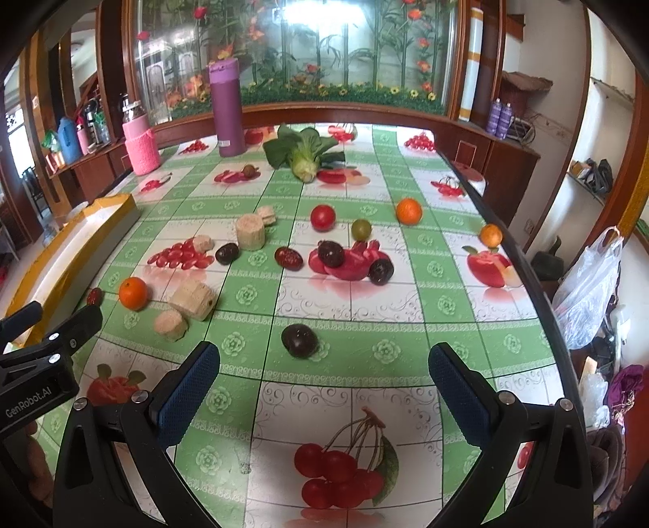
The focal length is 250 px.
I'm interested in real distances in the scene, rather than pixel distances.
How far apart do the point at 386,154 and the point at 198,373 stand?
525 mm

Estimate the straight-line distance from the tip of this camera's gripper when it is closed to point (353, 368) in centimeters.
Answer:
6.8

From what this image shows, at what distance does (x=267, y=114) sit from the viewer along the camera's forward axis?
1049 mm

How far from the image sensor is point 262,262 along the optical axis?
256mm

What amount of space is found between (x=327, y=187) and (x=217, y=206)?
0.561 ft

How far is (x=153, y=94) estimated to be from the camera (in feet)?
3.024

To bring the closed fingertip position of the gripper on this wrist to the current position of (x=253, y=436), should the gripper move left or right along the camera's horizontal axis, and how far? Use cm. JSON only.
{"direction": "left", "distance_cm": 4.8}

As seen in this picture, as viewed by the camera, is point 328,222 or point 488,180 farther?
point 488,180

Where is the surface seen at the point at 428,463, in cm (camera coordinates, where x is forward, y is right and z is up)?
(12.4, 7.4, -13.4)

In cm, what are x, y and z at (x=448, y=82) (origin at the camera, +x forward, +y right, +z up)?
(92.8, 67.7, 101.5)

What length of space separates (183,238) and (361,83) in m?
1.232

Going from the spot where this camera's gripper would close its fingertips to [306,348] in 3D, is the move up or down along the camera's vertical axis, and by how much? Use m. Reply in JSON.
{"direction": "down", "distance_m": 0.020}

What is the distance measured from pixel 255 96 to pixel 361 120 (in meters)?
0.564

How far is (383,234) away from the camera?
293mm

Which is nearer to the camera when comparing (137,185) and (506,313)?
(506,313)

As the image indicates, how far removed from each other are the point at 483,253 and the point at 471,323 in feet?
0.393

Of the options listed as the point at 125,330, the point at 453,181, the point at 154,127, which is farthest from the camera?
the point at 154,127

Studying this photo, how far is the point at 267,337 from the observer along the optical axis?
19.8 cm

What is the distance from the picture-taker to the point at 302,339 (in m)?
0.177

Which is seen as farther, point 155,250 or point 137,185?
point 137,185

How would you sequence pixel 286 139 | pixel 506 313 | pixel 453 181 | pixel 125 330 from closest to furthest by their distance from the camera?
pixel 125 330 < pixel 506 313 < pixel 286 139 < pixel 453 181

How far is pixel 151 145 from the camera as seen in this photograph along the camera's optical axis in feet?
1.409

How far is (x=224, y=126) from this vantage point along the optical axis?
0.430m

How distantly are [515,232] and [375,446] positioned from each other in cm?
170.2

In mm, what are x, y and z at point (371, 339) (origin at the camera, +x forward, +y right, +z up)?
(198, 41, -57)

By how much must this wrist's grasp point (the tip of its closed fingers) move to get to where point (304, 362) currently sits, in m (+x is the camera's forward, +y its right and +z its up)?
(0.055, -0.015, -0.034)

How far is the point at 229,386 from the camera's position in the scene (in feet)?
0.546
